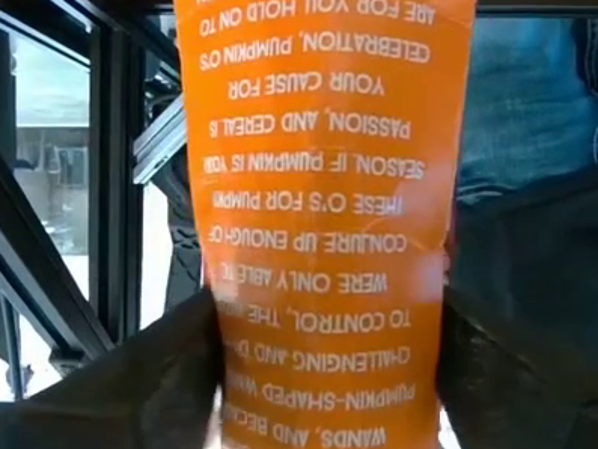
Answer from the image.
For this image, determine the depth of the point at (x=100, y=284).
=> 28.0 cm.
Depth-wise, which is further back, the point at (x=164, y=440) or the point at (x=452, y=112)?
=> The point at (x=452, y=112).
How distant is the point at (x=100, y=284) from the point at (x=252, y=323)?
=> 22.4 cm.
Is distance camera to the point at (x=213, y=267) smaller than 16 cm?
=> Yes.
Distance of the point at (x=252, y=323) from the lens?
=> 8.5 cm.
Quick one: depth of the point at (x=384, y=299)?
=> 8.3 cm.
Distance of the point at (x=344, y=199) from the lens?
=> 8.0 cm.
